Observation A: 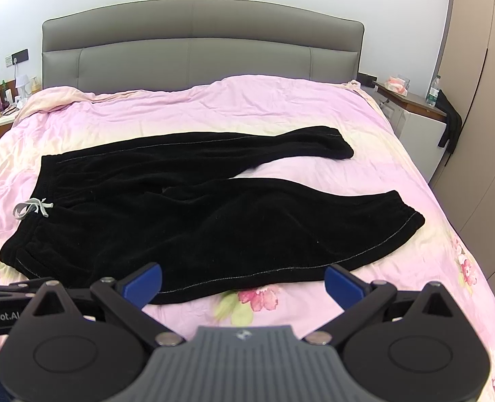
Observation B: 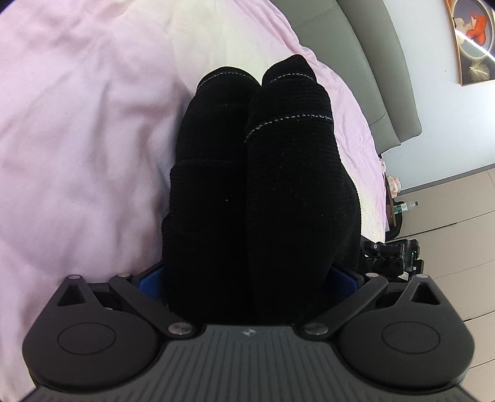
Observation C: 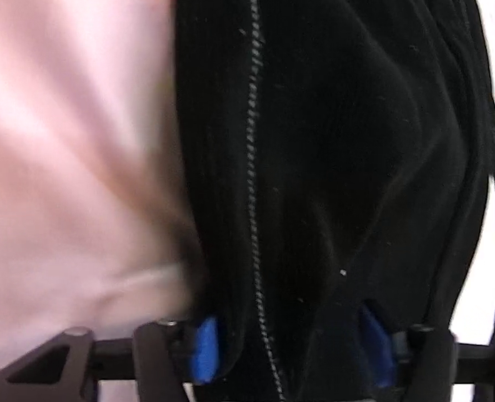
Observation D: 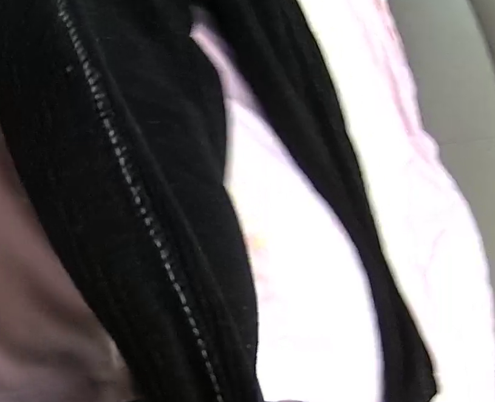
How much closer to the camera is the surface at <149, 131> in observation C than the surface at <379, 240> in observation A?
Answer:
17.6 inches
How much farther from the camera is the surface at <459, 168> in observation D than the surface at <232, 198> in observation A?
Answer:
26.7 inches
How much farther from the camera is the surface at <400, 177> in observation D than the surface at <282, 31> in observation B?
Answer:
17.8 inches
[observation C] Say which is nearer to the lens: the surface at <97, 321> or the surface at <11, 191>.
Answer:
the surface at <11, 191>
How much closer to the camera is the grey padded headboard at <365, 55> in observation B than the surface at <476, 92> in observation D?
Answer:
19.6 inches
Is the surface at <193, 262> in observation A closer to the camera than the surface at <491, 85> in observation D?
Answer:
yes
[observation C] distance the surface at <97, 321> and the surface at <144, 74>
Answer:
about 3.1 inches
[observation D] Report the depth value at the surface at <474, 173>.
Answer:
about 49.0 inches
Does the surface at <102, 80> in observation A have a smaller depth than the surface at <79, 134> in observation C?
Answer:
no
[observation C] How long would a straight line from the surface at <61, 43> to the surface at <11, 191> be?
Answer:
about 1.7 inches
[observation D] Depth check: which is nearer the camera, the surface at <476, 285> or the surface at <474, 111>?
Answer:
the surface at <476, 285>
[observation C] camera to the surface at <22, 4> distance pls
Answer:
about 3.8 inches
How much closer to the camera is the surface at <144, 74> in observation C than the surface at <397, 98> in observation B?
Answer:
31.5 inches
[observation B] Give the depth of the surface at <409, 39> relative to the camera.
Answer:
about 31.5 inches
